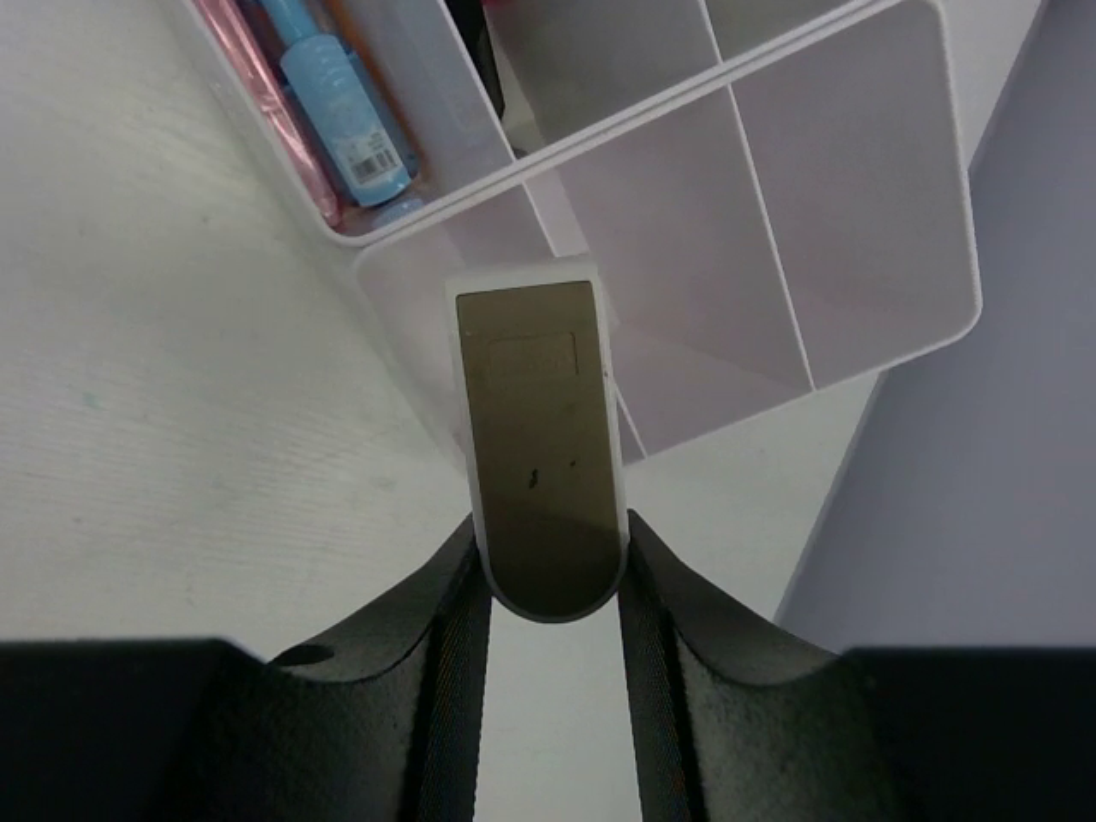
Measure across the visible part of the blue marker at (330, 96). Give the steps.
Real size ~ 2.0 cm
Endpoints: (303, 111), (361, 80)
Apparent size = sqrt((361 - 303)**2 + (111 - 80)**2) = 66 px
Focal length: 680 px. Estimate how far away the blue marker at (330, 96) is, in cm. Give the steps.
Depth = focal length * real size / apparent size = 680 * 2.0 / 66 = 20.6 cm
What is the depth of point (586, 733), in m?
0.361
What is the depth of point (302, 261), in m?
0.237
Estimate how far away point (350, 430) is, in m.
0.261
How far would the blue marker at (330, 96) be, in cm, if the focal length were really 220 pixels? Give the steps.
Depth = focal length * real size / apparent size = 220 * 2.0 / 66 = 6.7 cm
